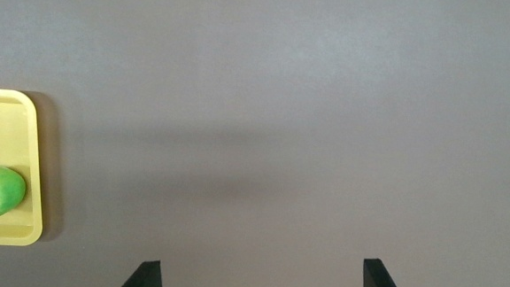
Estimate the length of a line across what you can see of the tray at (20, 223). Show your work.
Physical size ≈ 25.8 cm
Edges: (21, 93), (21, 244)
Size in pixels = 244 - 93 = 151 px
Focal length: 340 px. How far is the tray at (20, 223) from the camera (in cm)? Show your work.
Depth = focal length · physical size / size in pixels = 340 · 25.8 / 151 = 58.1 cm
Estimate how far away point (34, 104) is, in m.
0.57
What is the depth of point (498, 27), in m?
0.56
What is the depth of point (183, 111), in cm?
57.6
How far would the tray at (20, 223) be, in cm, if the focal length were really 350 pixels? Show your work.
Depth = focal length · physical size / size in pixels = 350 · 25.8 / 151 = 59.8 cm
